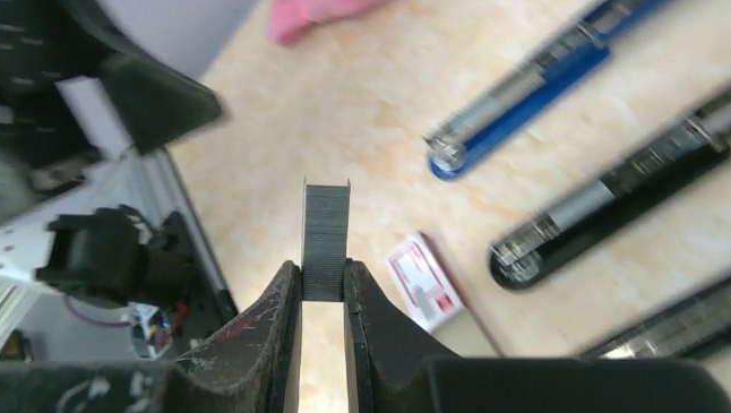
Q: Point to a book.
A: This photo doesn't show any book.
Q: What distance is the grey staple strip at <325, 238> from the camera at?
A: approximately 13.6 cm
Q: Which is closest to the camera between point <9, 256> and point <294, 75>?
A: point <9, 256>
